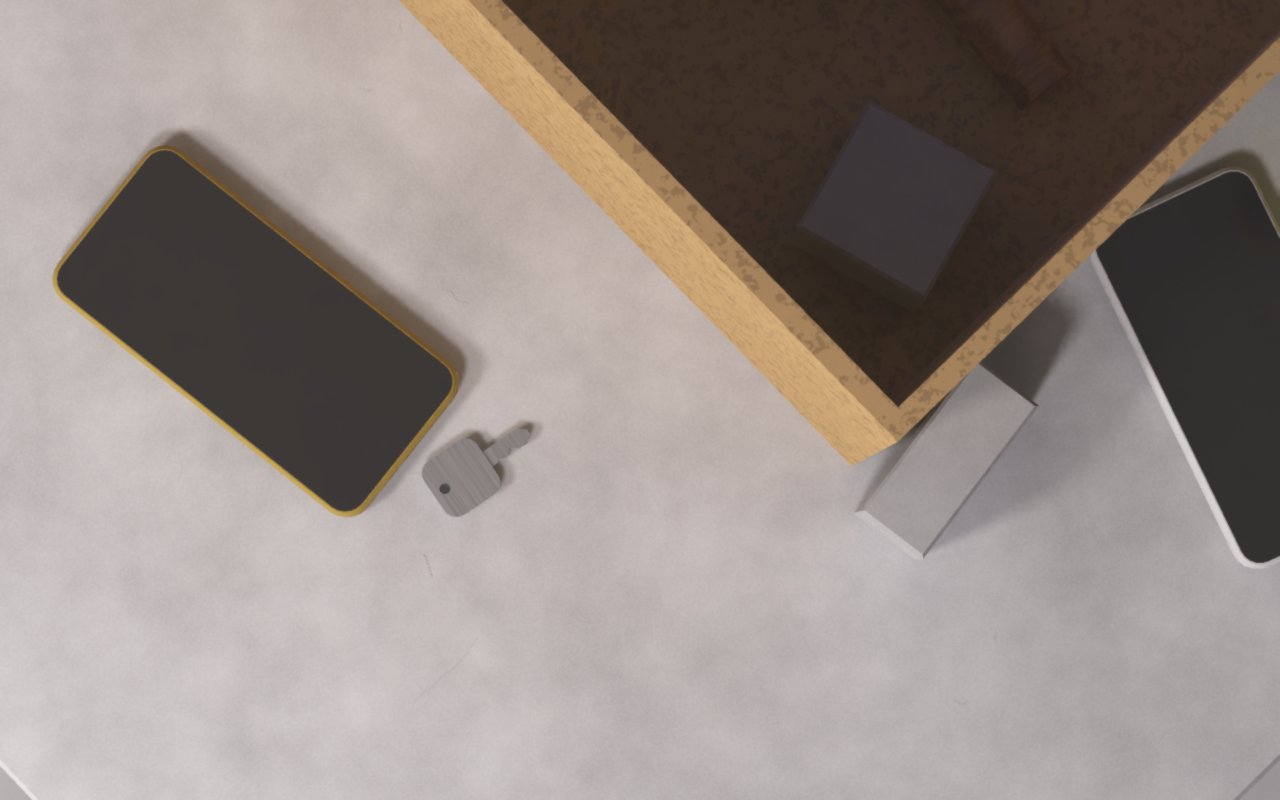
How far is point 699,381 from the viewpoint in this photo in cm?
111.7

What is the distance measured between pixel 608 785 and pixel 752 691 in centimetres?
6.4

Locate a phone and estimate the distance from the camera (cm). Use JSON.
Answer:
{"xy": [1210, 341], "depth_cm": 110.8}

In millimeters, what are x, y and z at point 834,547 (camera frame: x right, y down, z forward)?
(73, 55, 1114)

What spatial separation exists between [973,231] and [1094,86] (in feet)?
0.234

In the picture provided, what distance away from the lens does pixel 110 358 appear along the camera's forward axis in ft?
3.673

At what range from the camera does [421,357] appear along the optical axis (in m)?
1.110

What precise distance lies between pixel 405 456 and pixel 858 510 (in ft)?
0.556

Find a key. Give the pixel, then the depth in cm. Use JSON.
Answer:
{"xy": [469, 472], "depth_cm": 111.2}

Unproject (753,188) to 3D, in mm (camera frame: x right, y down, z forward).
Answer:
(43, -79, 1118)

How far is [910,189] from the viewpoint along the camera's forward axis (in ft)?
3.493

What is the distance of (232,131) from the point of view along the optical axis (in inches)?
44.26

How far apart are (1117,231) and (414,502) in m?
0.281

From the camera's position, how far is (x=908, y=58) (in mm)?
1121

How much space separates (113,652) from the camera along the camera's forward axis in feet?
3.653

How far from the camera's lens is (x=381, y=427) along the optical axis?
1.109 metres
